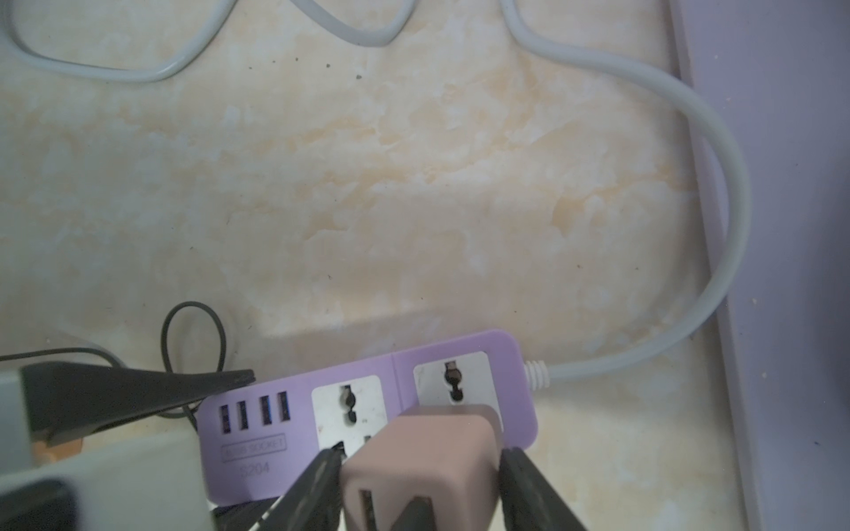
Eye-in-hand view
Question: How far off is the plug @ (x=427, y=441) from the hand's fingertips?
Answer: ~1.2 centimetres

